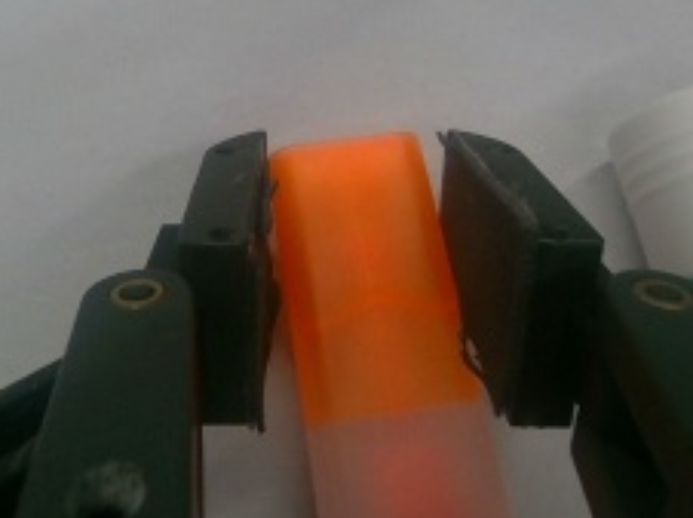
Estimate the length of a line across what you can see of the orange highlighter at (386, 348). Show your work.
Physical size ≈ 2.0 cm
Edges: (295, 363), (458, 337)
Size in pixels = sqrt((458 - 295)^2 + (363 - 337)^2) = 165 px
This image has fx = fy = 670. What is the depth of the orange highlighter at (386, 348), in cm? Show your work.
Depth = focal length * physical size / size in pixels = 670 * 2.0 / 165 = 8.1 cm
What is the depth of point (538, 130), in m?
0.118
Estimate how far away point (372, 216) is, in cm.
8.6
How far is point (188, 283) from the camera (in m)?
0.074
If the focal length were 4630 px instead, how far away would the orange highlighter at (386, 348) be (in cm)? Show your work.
Depth = focal length * physical size / size in pixels = 4630 * 2.0 / 165 = 56.1 cm
